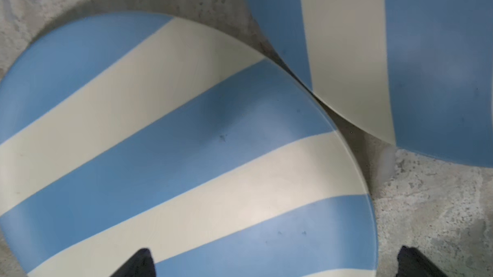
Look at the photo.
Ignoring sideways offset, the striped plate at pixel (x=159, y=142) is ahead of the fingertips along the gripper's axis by 0.051 metres.
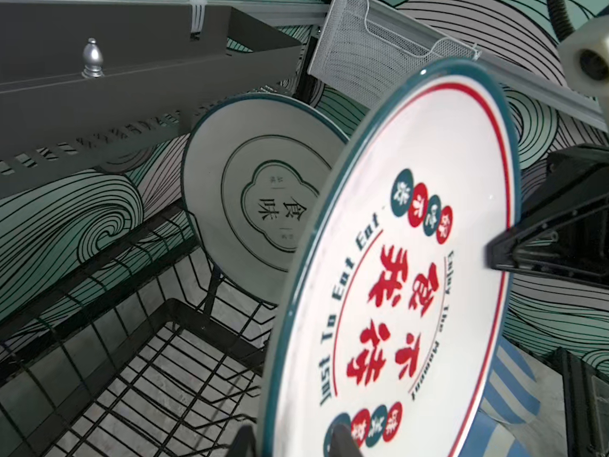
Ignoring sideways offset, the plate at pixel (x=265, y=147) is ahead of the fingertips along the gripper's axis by 0.248 metres.
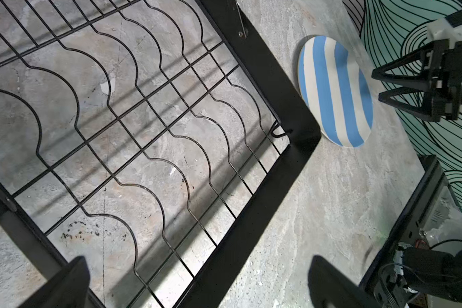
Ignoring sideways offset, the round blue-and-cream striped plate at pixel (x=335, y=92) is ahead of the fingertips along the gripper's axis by 0.350 metres.
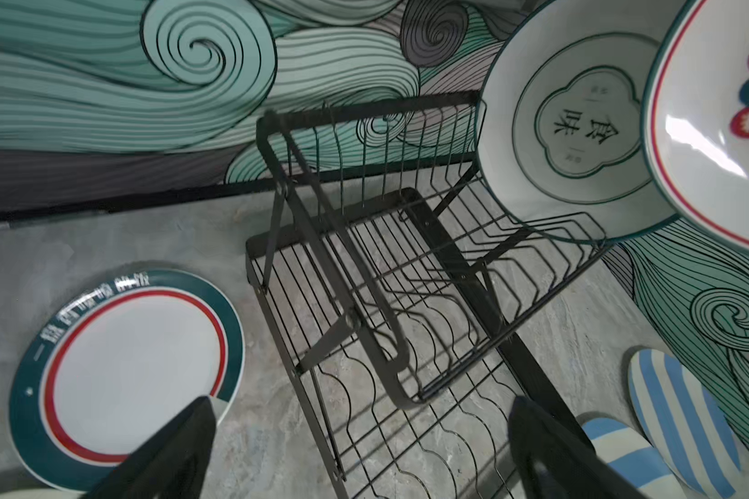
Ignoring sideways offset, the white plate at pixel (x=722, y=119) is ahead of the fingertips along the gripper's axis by 0.144 metres.
